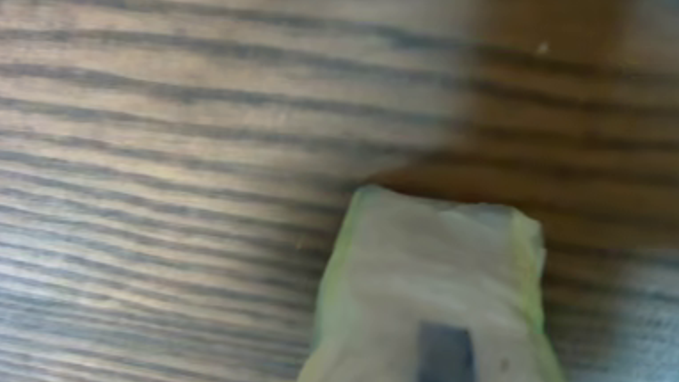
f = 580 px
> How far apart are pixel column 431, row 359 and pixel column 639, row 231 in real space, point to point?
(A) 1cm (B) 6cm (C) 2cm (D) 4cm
D
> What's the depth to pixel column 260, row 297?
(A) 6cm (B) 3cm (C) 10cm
C
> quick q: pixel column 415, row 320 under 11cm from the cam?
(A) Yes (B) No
A
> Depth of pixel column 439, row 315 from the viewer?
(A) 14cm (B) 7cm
B
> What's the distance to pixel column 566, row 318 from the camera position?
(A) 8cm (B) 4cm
A
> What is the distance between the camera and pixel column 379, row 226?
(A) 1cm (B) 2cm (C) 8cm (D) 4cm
C
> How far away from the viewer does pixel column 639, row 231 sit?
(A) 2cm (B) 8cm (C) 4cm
B
